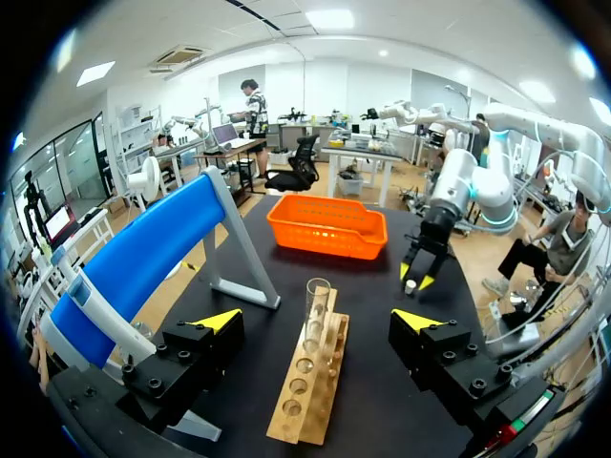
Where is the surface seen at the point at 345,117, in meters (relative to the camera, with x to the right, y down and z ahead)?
(0.565, -2.307, 3.340)

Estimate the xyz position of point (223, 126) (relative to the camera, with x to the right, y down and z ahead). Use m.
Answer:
(-1.035, -1.273, 1.866)

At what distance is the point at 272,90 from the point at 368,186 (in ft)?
12.703

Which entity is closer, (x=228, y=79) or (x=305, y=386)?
(x=305, y=386)

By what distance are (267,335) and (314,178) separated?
1892 millimetres

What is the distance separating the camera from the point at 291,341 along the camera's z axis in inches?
12.86

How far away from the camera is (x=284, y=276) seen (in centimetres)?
45.1

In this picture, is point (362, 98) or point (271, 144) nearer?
point (362, 98)

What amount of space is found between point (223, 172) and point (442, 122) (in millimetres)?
2569

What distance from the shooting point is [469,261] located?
1.587 meters

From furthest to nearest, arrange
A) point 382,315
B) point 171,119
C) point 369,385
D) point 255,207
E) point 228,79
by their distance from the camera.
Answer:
point 228,79, point 171,119, point 255,207, point 382,315, point 369,385

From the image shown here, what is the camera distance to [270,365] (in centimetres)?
28.4

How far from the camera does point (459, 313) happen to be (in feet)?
1.156

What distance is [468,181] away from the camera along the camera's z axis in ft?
1.210

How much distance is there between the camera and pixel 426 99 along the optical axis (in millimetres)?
3530

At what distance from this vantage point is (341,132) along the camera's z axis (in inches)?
90.30

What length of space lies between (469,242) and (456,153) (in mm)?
2014

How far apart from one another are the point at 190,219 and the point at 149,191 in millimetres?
1407

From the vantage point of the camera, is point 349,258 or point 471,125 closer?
point 349,258

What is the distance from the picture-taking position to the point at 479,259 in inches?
63.59

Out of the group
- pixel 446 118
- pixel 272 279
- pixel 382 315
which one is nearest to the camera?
pixel 382 315

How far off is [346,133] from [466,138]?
4.829ft

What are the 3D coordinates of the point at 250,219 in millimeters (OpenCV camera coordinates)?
(-210, -62, 635)
